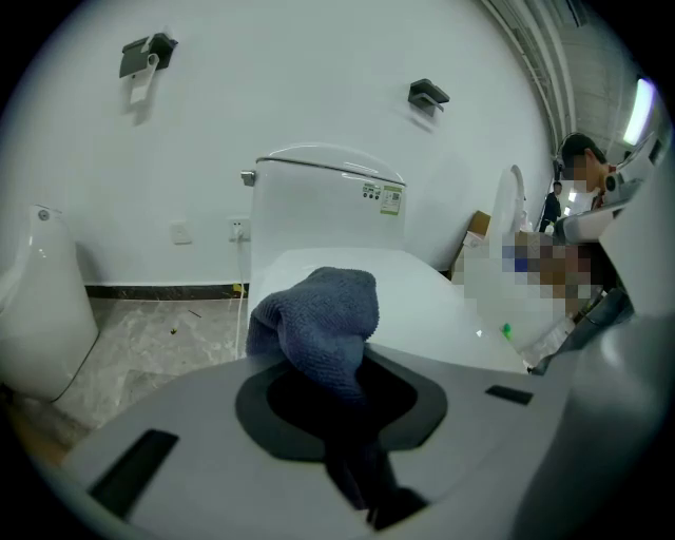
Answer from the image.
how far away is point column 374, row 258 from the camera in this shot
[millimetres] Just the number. 299
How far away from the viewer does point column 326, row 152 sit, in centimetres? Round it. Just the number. 29
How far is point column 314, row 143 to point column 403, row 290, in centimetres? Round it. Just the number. 33
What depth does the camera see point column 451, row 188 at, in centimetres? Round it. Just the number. 79
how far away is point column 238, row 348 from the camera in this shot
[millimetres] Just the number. 534
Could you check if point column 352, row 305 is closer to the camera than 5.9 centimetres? no
